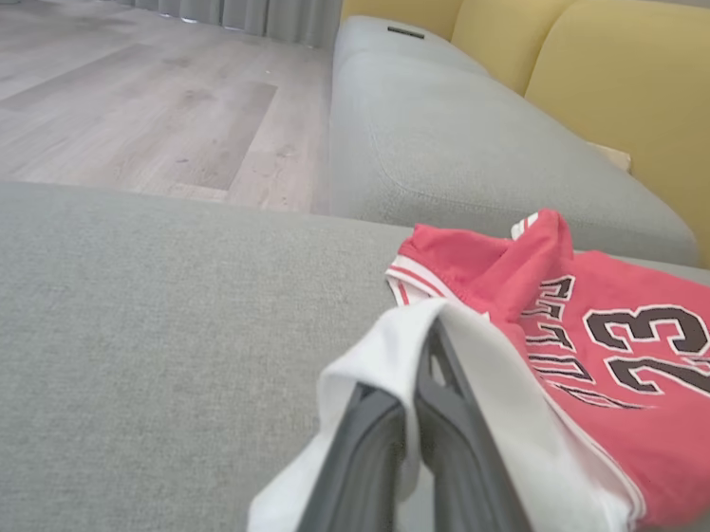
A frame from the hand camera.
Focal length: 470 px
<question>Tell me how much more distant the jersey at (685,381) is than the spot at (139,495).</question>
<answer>roughly 3 in</answer>
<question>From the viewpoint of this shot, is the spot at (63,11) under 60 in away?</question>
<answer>no</answer>
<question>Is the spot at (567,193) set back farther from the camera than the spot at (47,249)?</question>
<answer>yes</answer>
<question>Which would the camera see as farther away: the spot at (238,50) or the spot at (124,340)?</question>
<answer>the spot at (238,50)</answer>
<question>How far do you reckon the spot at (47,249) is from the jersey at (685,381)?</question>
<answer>roughly 15 in</answer>
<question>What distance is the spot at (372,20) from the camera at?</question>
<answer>roughly 87 in</answer>
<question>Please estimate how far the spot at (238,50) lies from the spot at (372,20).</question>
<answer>roughly 38 in</answer>
